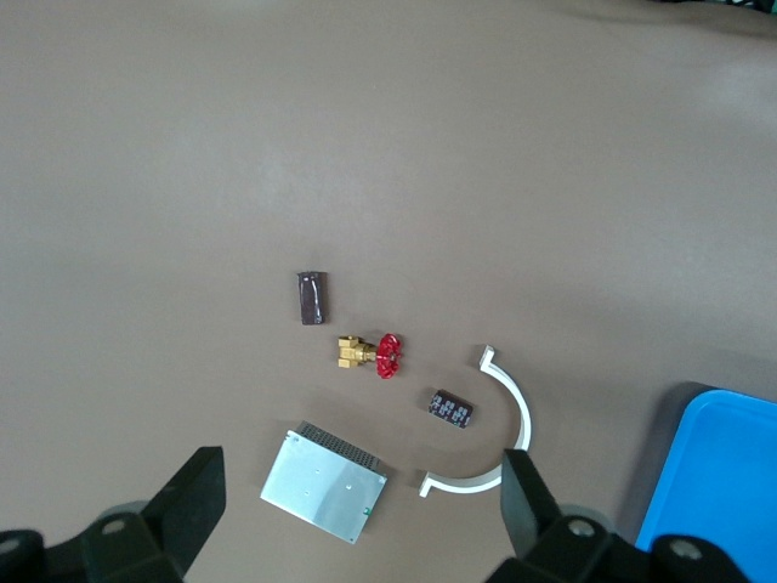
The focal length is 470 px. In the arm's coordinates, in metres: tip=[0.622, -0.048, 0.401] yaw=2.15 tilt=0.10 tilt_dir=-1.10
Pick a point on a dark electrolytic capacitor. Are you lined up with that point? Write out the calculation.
Dark electrolytic capacitor: at (311, 279)
Where the gripper would land: (419, 322)
Error right in the image ≈ -0.123 m
Error up in the image ≈ 0.054 m
Image right, in the arm's axes = (cos(yaw), sin(yaw)) = (cos(2.15), sin(2.15)) = (-0.547, 0.837)
Image up, in the arm's axes = (-sin(yaw), cos(yaw)) = (-0.837, -0.547)
Move = error right · image right + error up · image up = -0.123 · (-0.547, 0.837) + 0.054 · (-0.837, -0.547) = (0.022, -0.132) m
New position = tip + move = (0.622, -0.048) + (0.022, -0.132) = (0.644, -0.180) m
Distance to move = √(0.022² + (-0.132)²) = 0.134 m
Lined up (within 0.02 m)? 0.134 ≥ 0.02, so no
